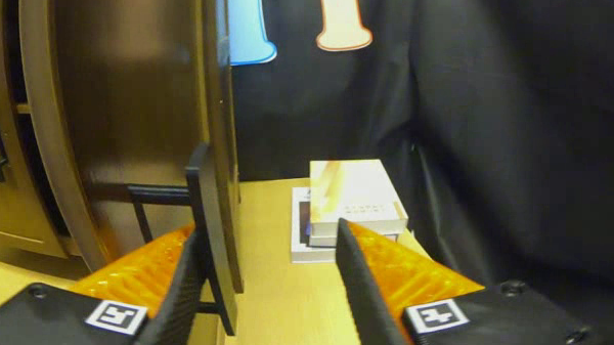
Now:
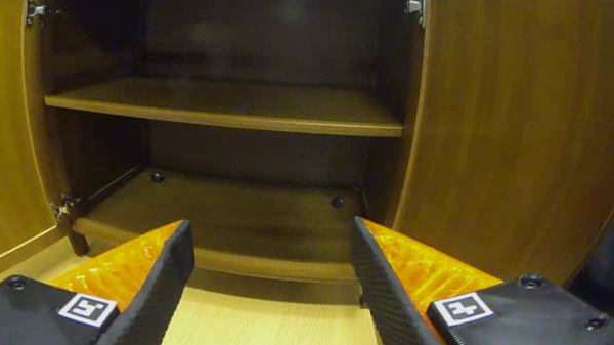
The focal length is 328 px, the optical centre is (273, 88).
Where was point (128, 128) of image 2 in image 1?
hidden
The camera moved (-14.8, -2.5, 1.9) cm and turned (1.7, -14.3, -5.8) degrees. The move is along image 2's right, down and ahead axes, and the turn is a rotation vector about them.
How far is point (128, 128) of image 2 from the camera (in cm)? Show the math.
Match in image 1: hidden, so can't triangulate
Estimated depth ≈ 68.7 cm
